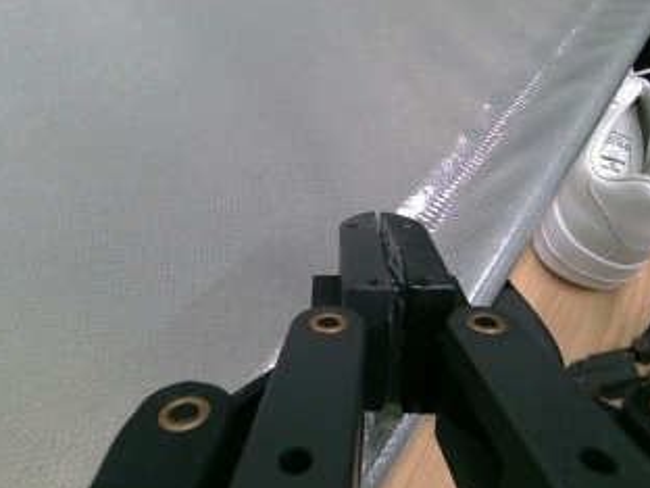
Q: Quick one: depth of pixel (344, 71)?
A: 0.153 m or so.
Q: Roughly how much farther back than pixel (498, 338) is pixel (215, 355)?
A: Looks like 0.025 m.
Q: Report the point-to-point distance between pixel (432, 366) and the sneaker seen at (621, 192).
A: My estimate is 0.276 m.
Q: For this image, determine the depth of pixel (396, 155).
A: Roughly 0.140 m.
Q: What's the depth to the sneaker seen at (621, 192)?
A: Estimated at 0.289 m.
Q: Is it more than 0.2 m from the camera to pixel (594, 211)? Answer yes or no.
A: Yes
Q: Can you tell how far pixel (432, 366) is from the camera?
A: I'd say 0.082 m.
